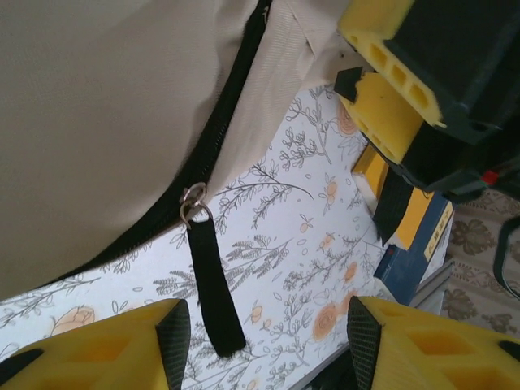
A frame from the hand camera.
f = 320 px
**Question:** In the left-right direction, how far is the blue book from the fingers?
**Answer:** right by 169 mm

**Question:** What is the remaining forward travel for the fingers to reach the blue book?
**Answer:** about 242 mm

